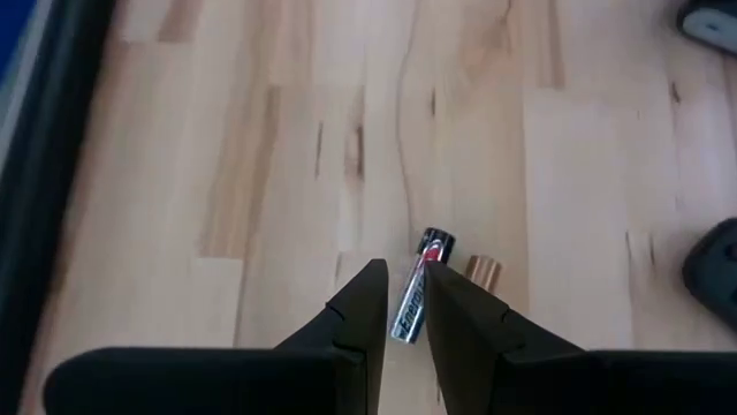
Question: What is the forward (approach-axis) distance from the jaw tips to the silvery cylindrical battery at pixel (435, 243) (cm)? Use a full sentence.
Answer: The forward offset of the silvery cylindrical battery at pixel (435, 243) from the gripper's fingertips along the gripper's pointing direction is 4.9 cm.

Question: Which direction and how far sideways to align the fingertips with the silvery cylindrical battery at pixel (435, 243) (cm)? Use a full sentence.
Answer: The side-to-side move that centers the gripper on the silvery cylindrical battery at pixel (435, 243) is 1.7 cm to the right.

